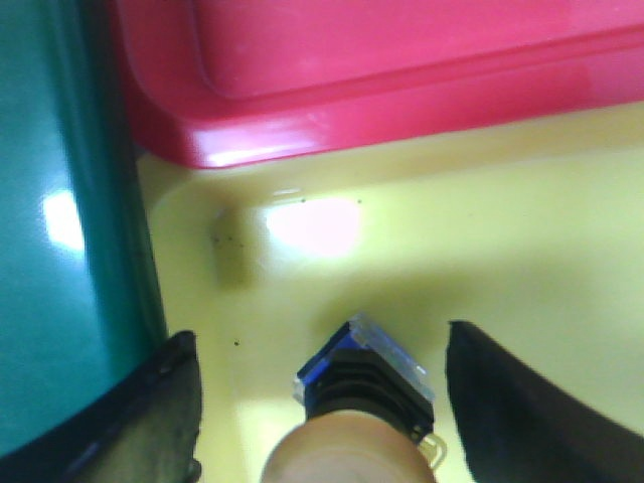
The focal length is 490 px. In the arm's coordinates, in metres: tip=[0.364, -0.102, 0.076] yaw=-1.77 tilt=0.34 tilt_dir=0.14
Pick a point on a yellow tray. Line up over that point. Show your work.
Yellow tray: at (506, 228)
Going straight down, the gripper lands at: (346, 319)
Error right in the picture ≈ 0.054 m
Error up in the picture ≈ 0.029 m
Picture right, in the arm's axes = (cos(yaw), sin(yaw)) = (cos(-1.77), sin(-1.77)) = (-0.198, -0.980)
Picture up, in the arm's axes = (-sin(yaw), cos(yaw)) = (0.980, -0.198)
Move = error right * picture right + error up * picture up = 0.054 * (-0.198, -0.980) + 0.029 * (0.980, -0.198) = (0.018, -0.059) m
New position = tip + move = (0.364, -0.102) + (0.018, -0.059) = (0.382, -0.161) m
Distance to move = sqrt(0.018^2 + (-0.059)^2) = 0.062 m
Lined up before moving (within 0.02 m)? 0.062 >= 0.02, so no
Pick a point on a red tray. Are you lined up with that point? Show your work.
Red tray: at (233, 83)
Going straight down, the gripper lands at: (346, 319)
Error right in the picture ≈ -0.038 m
Error up in the picture ≈ 0.082 m
Picture right, in the arm's axes = (cos(yaw), sin(yaw)) = (cos(-1.77), sin(-1.77)) = (-0.198, -0.980)
Picture up, in the arm's axes = (-sin(yaw), cos(yaw)) = (0.980, -0.198)
Move = error right * picture right + error up * picture up = -0.038 * (-0.198, -0.980) + 0.082 * (0.980, -0.198) = (0.088, 0.021) m
New position = tip + move = (0.364, -0.102) + (0.088, 0.021) = (0.452, -0.081) m
Distance to move = sqrt(0.088^2 + 0.021^2) = 0.090 m
Lined up (within 0.02 m)? 0.090 >= 0.02, so no
